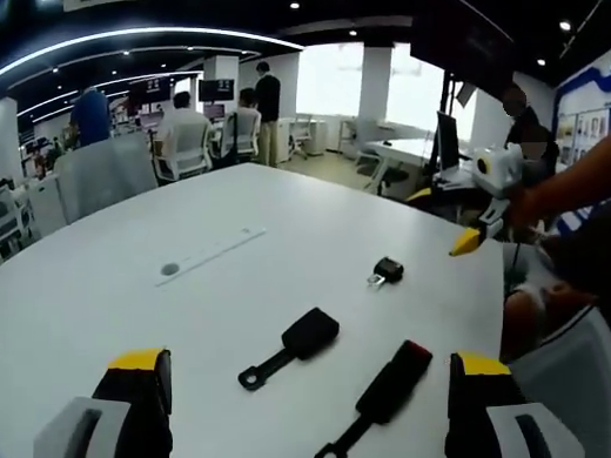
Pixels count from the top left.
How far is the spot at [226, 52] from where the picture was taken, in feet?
16.0 feet
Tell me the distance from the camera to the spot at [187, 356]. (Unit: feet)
1.0 feet
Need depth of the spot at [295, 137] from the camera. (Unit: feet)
15.2 feet
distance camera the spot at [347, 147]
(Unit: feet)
15.9 feet
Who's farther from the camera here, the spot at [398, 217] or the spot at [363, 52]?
the spot at [363, 52]
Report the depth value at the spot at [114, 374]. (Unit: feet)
0.2 feet
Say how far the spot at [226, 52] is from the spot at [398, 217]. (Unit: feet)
21.3 feet
